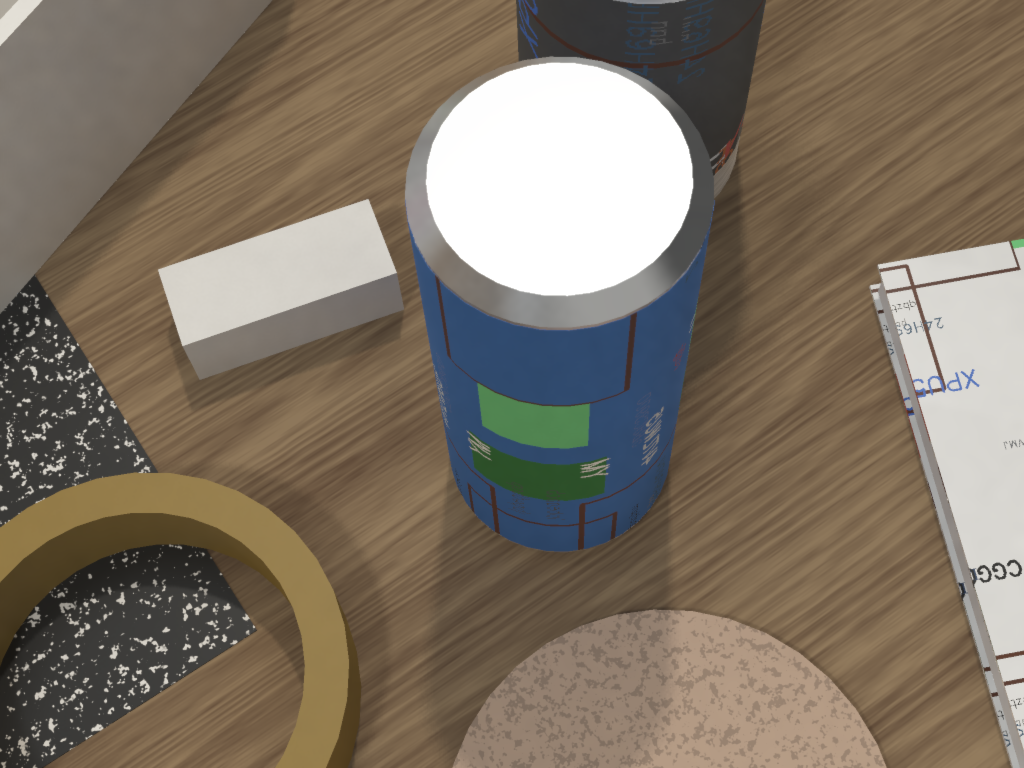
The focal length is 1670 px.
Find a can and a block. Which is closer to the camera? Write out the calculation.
Can: pixel (559, 291), depth ≈ 27.4 cm
Block: pixel (282, 289), depth ≈ 40.2 cm
Compare the depths: 27.4 < 40.2
Closer: can
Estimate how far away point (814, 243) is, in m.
0.426
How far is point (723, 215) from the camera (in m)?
0.430
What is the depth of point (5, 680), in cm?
38.7
